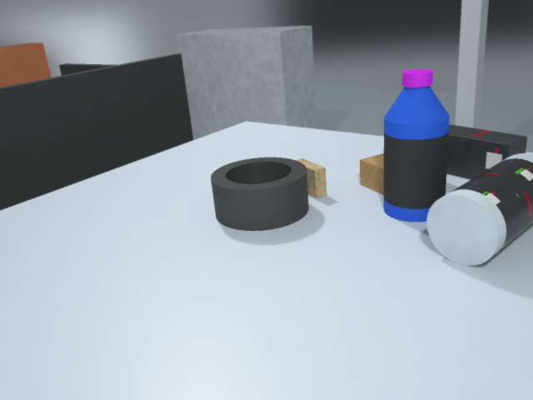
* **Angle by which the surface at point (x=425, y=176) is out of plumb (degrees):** 0°
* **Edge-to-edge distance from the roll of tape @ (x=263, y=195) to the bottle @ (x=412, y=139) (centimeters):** 8 cm
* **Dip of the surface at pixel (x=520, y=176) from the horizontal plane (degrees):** 26°
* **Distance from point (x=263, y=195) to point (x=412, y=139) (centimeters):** 16 cm
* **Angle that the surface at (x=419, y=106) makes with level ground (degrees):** 57°
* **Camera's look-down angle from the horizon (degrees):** 22°
